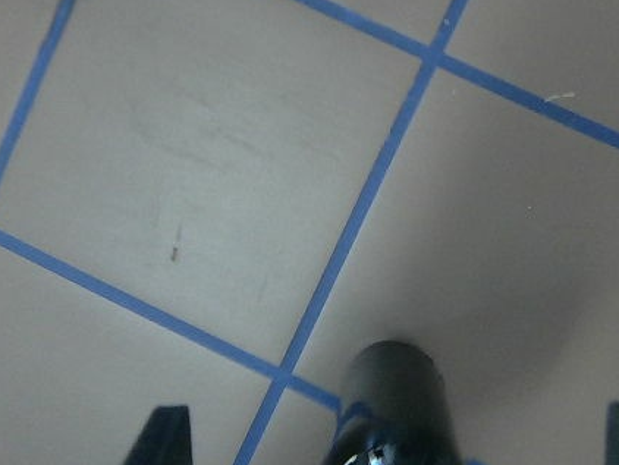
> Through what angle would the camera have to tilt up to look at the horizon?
approx. 79 degrees
